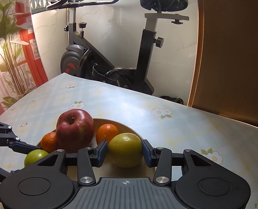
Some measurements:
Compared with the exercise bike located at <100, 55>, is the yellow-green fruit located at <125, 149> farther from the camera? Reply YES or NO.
NO

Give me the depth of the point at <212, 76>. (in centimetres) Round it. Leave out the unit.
23

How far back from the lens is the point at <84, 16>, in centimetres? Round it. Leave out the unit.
93

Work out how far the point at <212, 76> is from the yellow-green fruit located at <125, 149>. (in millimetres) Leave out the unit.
243

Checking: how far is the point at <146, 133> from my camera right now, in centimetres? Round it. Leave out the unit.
22

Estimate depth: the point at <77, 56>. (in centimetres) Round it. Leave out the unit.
84

